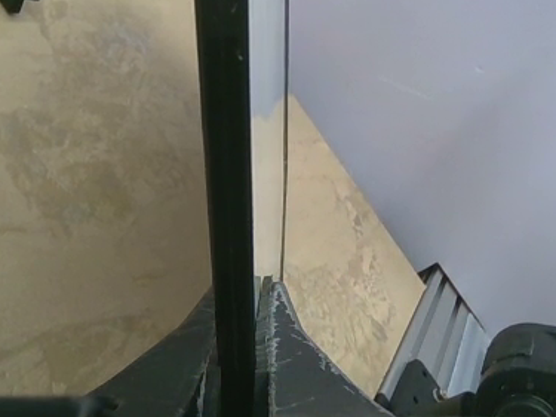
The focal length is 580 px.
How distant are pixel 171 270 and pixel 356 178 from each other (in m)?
0.371

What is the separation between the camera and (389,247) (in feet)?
2.034

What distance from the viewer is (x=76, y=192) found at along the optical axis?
0.332 metres

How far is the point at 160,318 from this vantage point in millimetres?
329

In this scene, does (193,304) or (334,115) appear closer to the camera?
(193,304)

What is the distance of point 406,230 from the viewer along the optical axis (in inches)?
26.72

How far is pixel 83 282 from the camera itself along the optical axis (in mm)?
302

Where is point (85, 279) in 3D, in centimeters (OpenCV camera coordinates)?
(-10.1, 3.7, 30.4)

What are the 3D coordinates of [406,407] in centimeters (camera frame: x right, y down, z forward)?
(10.2, 15.7, 45.6)

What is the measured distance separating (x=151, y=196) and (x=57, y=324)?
0.398ft

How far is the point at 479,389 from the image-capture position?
0.360 meters

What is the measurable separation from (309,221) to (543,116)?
10.86 inches

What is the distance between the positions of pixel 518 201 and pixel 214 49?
2.019ft

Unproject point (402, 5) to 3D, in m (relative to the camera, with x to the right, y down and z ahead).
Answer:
(0.133, -0.216, 0.612)

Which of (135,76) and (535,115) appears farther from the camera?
(535,115)

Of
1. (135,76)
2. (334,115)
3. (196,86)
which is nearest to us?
(135,76)

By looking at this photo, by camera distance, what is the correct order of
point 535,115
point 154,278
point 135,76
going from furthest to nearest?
point 535,115, point 135,76, point 154,278

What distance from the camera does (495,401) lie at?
1.164 feet

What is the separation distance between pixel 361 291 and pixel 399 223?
18.2cm

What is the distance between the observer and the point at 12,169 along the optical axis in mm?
306

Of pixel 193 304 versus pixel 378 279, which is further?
pixel 378 279

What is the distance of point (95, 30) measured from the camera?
429 millimetres

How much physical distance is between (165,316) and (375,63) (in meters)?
0.417
